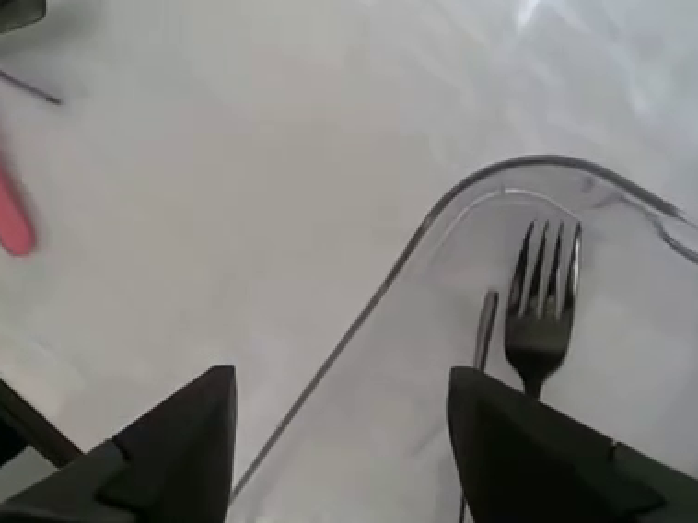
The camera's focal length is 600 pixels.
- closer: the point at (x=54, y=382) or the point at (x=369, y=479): the point at (x=369, y=479)
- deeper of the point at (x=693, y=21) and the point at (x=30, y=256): the point at (x=30, y=256)
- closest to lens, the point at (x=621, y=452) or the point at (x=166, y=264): the point at (x=621, y=452)
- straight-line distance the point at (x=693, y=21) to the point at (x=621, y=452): 7.6 in
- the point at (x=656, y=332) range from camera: 9.2 in
